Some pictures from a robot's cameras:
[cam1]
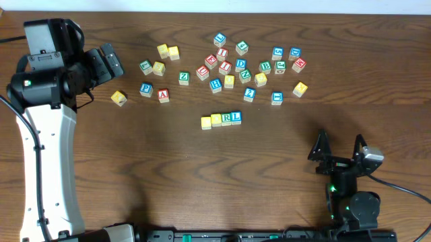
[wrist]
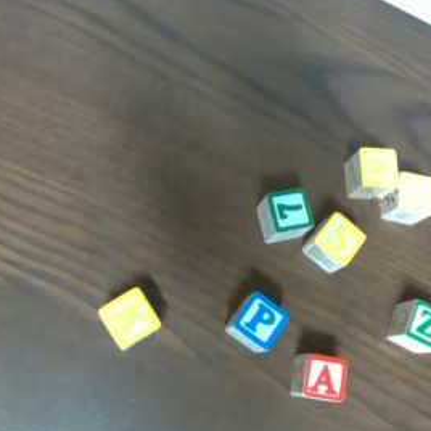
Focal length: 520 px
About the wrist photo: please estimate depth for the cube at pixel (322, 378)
13.9 inches.
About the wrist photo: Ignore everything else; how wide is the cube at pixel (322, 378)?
1.4 inches.
